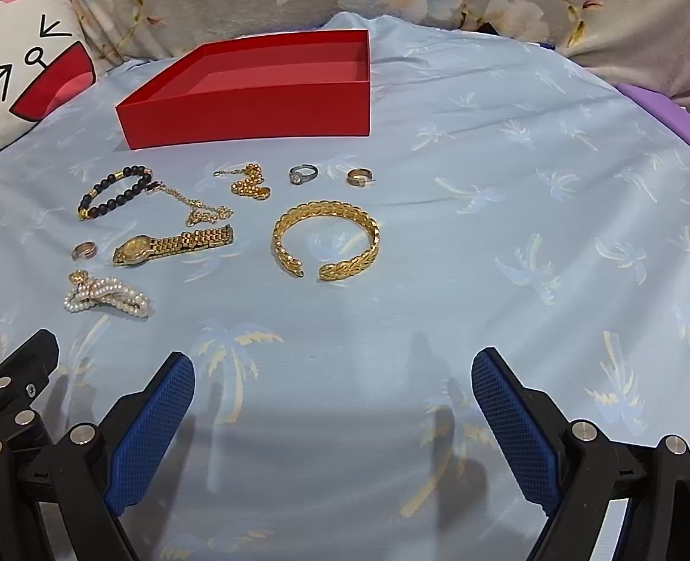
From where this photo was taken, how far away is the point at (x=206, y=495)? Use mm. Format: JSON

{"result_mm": 113}

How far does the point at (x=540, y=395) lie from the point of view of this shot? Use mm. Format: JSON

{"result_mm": 86}

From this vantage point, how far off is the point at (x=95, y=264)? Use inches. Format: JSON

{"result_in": 7.8}

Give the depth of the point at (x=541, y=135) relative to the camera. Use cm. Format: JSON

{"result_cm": 30.0}

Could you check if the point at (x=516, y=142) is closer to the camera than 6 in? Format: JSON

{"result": false}

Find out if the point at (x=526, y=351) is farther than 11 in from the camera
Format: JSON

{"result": false}

